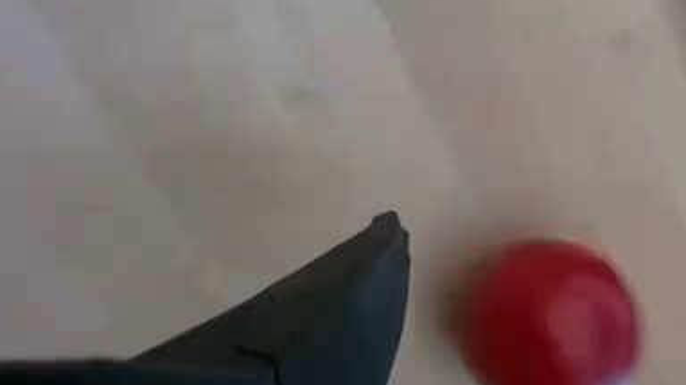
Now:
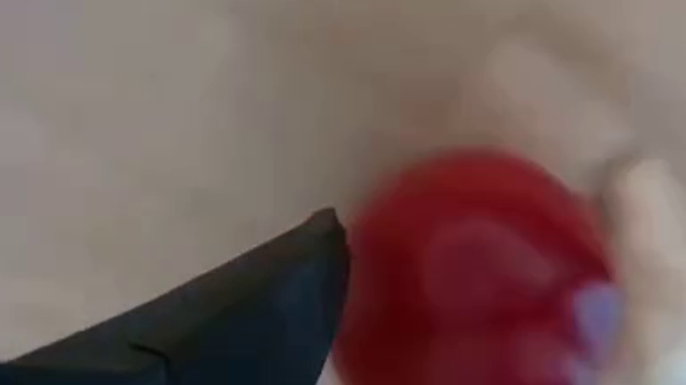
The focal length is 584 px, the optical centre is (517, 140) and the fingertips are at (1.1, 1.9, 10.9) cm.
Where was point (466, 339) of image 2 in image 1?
[581, 350]
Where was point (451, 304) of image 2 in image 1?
[568, 329]
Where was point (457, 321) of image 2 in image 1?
[574, 339]
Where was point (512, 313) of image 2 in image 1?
[610, 333]
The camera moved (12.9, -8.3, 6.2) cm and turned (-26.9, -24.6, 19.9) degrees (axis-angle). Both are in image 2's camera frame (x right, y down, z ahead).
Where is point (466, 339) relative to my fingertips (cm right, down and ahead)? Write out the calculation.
Same point in image 1: (581, 350)
Lens distortion: small
Without the rotation = (581, 350) rotated by (26.9, 24.6, -19.9) degrees = (885, -8)
Shift in x = 885 - 466 = 419 px
Pixels from centre = 885 - 517 = 368 px
Depth = (focal length * move right - pixels from centre * move ahead) / shift = (584 * 12.9 - 368 * 6.2) / 419 = (7533.6 - 2281.6) / 419 = 5252 / 419 = 12.5 cm
Right of the camera = (x - centre x) * depth / focal length = (466 - 517) * 12.5 / 584 = -1.1 cm
Down from the camera = (y - centre y) * depth / focal length = (339 - 140) * 12.5 / 584 = 4.3 cm
From the fingertips = (right, down, depth) - fingertips = (-1.1, 4.3, 12.5) - (1.1, 1.9, 10.9) = (-2.2, 2.4, 1.6) cm
Would closing now pinch that exact spot? no
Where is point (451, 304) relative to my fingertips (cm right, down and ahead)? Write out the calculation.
Same point in image 1: (568, 329)
Lens distortion: small
Without the rotation = (568, 329) rotated by (26.9, 24.6, -19.9) degrees = (864, -25)
Shift in x = 864 - 451 = 413 px
Pixels from centre = 864 - 517 = 347 px
Depth = (focal length * move right - pixels from centre * move ahead) / shift = (584 * 12.9 - 347 * 6.2) / 413 = (7533.6 - 2151.4) / 413 = 5382.2 / 413 = 13.0 cm
Right of the camera = (x - centre x) * depth / focal length = (451 - 517) * 13.0 / 584 = -1.5 cm
Down from the camera = (y - centre y) * depth / focal length = (304 - 140) * 13.0 / 584 = 3.7 cm
From the fingertips = (right, down, depth) - fingertips = (-1.5, 3.7, 13.0) - (1.1, 1.9, 10.9) = (-2.6, 1.8, 2.1) cm
Would closing now pinch that exact spot? no
